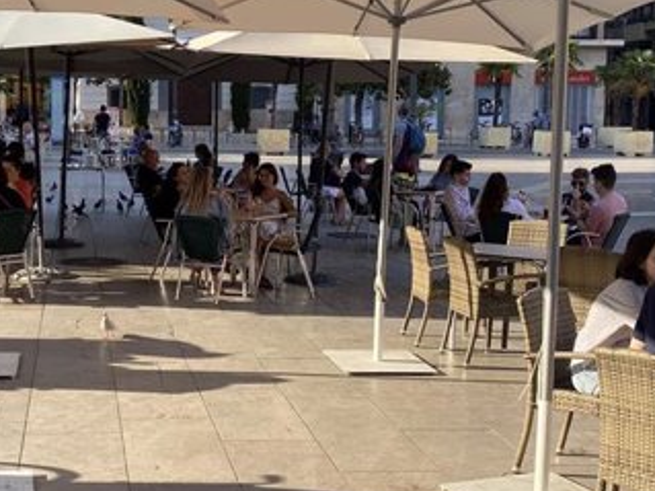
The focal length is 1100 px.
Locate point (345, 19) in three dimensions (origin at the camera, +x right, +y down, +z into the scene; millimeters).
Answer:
(131, -1684, 8249)

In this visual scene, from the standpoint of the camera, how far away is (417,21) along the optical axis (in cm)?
876

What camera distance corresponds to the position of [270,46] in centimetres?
991

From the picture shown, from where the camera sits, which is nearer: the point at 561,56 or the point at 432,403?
the point at 561,56

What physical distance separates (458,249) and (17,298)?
3894mm

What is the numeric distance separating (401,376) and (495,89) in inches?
1838

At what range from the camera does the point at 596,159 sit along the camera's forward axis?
3884 centimetres

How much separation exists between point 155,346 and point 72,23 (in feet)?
11.7

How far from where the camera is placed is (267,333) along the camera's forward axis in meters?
8.06

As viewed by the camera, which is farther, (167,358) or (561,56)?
(167,358)

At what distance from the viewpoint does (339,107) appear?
5092 cm

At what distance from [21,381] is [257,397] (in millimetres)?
1405

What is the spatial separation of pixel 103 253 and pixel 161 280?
85.1 inches

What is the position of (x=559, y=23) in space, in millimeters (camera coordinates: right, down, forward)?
(1011, -977, 4973)

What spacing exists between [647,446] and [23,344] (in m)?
4.58

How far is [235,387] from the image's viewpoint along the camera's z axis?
6.49 meters

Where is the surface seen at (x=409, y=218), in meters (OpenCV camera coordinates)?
(0.92, -0.30, 12.69)

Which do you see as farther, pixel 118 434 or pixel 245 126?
pixel 245 126

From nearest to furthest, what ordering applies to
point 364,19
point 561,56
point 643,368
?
point 643,368 < point 561,56 < point 364,19

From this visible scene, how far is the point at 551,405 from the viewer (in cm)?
476

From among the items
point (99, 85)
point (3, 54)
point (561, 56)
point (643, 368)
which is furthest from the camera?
point (99, 85)

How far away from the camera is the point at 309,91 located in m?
38.6

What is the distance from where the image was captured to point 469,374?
7.10 meters
